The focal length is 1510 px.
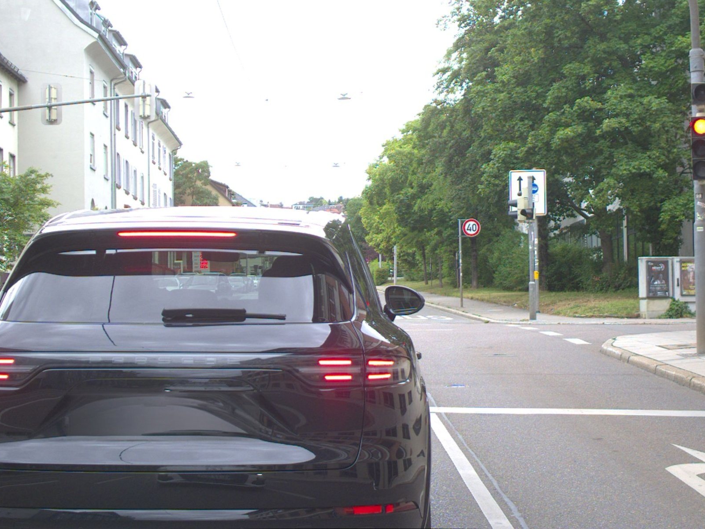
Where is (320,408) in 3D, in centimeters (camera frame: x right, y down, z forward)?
(-11, 51, 534)

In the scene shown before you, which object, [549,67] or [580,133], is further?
[549,67]

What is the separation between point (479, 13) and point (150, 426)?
4916cm

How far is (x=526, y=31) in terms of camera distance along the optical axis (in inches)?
2001

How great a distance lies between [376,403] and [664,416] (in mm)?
9003

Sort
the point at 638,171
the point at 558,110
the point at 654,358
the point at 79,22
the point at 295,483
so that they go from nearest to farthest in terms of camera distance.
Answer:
the point at 295,483
the point at 654,358
the point at 638,171
the point at 558,110
the point at 79,22

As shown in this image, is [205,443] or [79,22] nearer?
[205,443]

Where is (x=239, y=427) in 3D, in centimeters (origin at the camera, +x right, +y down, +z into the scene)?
(-40, 57, 534)

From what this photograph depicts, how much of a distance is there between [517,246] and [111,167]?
1979 centimetres

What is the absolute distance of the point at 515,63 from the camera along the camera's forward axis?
155 ft

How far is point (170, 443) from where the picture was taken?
5.31m

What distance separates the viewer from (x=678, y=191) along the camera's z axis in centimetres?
4101

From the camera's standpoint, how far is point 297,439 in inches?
212

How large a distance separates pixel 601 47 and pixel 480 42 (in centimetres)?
1233

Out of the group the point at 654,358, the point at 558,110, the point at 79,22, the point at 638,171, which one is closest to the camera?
the point at 654,358

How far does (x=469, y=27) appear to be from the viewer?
178 ft

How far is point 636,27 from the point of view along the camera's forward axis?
4303 centimetres

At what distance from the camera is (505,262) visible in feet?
239

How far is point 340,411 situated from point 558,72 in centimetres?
3966

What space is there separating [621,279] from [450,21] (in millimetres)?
11155

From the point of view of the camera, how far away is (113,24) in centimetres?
7444

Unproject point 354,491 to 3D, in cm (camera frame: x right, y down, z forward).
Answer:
(1, 79, 528)

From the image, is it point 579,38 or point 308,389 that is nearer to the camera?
point 308,389
